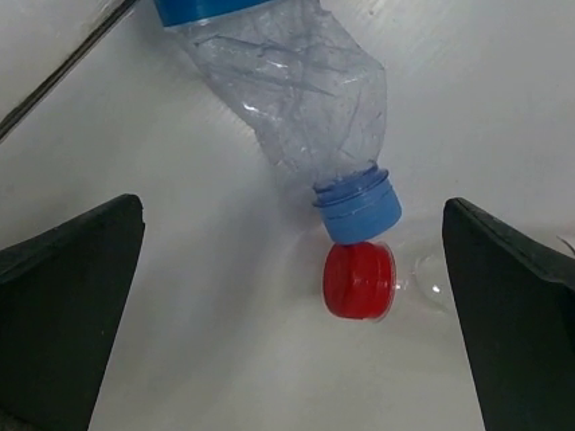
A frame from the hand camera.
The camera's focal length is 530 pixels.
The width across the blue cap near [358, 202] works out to 1.2 inches.
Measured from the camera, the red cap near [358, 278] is 8.0 inches away.
